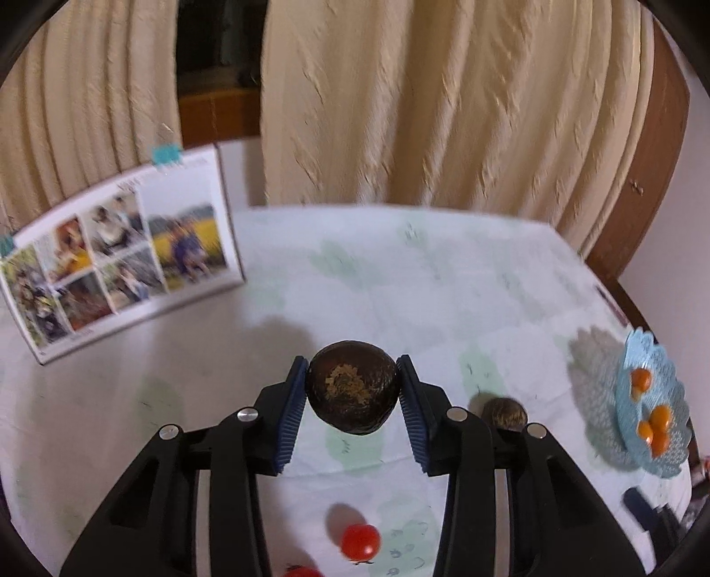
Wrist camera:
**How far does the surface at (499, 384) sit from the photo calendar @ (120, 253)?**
0.373 m

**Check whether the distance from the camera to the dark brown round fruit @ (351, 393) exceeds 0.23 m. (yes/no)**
No

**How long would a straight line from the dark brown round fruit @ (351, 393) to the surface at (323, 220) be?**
0.272 m

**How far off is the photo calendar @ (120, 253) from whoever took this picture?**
0.183 m

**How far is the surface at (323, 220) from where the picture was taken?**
0.337 m

